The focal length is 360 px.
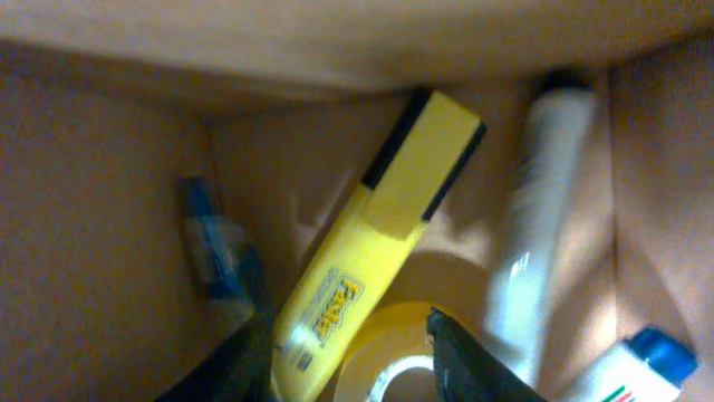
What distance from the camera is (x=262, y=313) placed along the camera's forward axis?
0.12m

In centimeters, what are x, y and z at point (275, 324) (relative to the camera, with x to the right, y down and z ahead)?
(-2.6, 4.1, 11.8)

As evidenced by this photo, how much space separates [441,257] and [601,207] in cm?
5.5

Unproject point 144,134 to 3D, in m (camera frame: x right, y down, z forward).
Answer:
(-0.054, -0.017, 0.093)

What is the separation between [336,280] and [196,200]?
0.05 metres

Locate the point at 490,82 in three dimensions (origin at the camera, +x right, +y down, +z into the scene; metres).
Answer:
(0.043, -0.037, 0.114)

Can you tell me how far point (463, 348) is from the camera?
7.2 centimetres

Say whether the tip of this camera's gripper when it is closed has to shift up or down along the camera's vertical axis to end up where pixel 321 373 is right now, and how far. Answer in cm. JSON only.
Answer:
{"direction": "down", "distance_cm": 2.0}

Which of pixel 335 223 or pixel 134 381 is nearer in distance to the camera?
pixel 134 381

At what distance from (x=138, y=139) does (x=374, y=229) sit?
68 millimetres

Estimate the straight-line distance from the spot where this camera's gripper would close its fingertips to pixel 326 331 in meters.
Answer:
0.02

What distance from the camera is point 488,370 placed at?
0.212 ft

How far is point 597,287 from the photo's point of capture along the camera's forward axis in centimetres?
12.1

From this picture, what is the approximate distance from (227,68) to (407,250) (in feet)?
0.23

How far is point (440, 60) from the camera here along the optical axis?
89 mm

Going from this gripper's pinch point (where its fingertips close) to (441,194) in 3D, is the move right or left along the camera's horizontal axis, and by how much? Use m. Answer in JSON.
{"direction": "right", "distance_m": 0.026}

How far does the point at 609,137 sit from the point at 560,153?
0.02 meters

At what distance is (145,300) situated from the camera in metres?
0.09

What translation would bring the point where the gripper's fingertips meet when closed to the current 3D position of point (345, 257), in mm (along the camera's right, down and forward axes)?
(-2, -17, 15)

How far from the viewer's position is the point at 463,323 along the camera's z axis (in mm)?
123

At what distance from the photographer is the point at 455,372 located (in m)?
0.07

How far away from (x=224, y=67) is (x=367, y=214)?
5.6 centimetres

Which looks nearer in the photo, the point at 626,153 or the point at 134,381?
the point at 134,381

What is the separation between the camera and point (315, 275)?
113 mm
